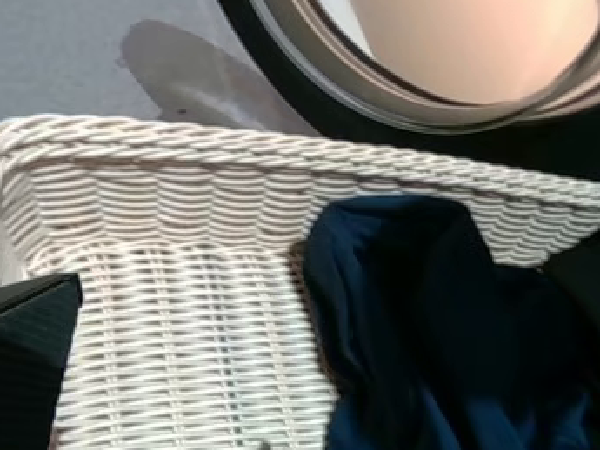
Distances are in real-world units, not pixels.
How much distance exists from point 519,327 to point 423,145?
0.597 feet

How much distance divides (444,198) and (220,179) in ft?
0.32

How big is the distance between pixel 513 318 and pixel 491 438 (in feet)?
0.20

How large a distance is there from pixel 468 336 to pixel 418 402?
3.3 centimetres

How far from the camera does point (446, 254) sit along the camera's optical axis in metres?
0.29

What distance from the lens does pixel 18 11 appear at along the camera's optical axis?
2.357 ft

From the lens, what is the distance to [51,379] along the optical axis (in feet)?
0.31

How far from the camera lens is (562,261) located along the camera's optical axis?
363mm

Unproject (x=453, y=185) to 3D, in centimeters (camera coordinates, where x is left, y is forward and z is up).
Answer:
(-7.1, 31.8, 1.9)

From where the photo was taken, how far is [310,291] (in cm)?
30.9

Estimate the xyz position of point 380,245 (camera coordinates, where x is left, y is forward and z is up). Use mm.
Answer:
(-34, 291, -9)

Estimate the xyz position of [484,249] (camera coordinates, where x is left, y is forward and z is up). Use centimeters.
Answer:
(-8.0, 29.7, -1.1)

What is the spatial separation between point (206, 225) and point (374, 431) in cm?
11.2

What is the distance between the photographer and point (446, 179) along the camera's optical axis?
1.038 feet

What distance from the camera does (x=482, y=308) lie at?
28.3 centimetres

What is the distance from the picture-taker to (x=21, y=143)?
0.23 meters

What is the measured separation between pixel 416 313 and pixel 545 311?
0.279 feet

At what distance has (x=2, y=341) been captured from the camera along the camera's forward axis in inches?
3.27
